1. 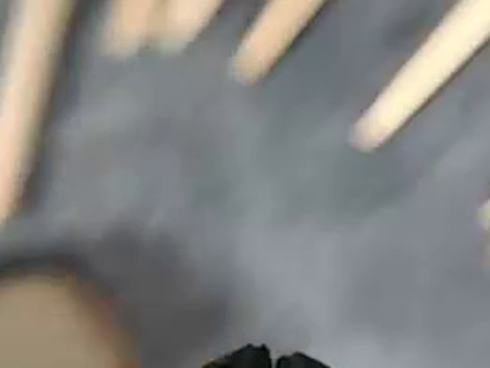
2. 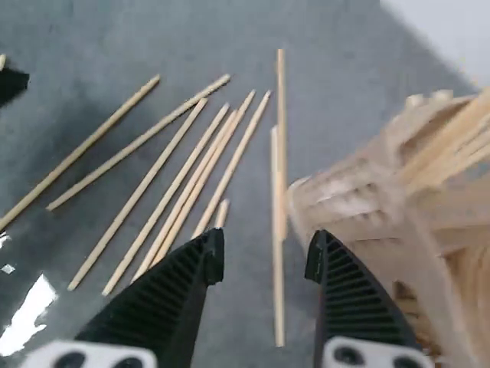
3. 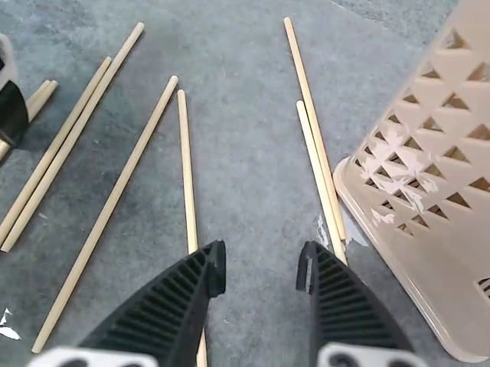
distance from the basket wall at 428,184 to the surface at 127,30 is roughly 0.239 metres
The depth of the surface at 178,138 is 0.238 metres.
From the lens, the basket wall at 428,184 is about 0.163 metres away.
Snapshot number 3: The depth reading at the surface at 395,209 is 0.195 metres.
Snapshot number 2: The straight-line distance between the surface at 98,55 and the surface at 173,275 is 0.283 metres.
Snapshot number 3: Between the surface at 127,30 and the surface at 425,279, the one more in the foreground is the surface at 425,279.
